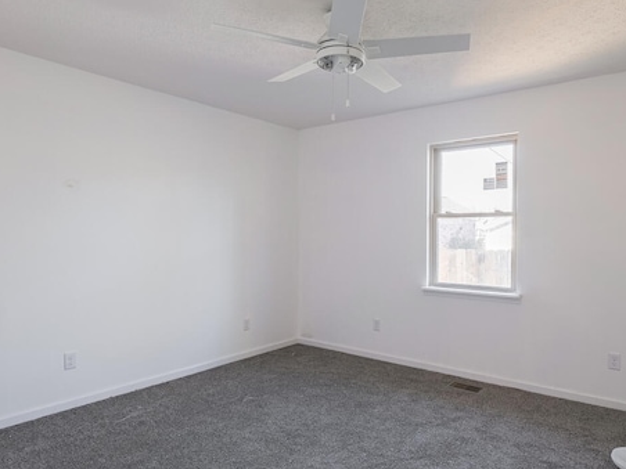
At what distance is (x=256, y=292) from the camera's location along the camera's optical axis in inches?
186

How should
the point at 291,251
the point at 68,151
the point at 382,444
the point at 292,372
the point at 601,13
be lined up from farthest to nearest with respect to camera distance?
the point at 291,251 → the point at 292,372 → the point at 68,151 → the point at 382,444 → the point at 601,13

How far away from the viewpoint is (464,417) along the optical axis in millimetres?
3013

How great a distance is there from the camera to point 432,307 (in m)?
4.07

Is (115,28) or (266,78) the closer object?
(115,28)

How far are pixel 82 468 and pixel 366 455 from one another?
1.57 metres

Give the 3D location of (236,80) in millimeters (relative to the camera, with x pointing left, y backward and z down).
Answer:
(593, -3513, -1211)

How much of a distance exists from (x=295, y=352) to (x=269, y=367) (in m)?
0.56

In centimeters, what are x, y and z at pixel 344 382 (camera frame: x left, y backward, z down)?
(-28, -379, 130)

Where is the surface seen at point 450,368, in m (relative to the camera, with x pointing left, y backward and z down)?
(-1.29, -3.93, 1.25)

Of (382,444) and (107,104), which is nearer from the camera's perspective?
(382,444)

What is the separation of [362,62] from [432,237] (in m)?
2.36

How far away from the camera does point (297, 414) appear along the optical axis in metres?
3.15

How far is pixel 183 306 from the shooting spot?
4.09m

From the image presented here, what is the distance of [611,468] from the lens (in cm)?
227

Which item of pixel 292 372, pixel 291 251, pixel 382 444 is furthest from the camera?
pixel 291 251

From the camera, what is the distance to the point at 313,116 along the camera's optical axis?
4.55 meters

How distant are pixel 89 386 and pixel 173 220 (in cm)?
148

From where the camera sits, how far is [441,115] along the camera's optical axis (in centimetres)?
399

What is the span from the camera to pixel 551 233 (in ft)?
11.1

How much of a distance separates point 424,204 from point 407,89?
1118mm

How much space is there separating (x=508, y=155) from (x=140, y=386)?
146 inches

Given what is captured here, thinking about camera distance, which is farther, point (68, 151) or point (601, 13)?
point (68, 151)
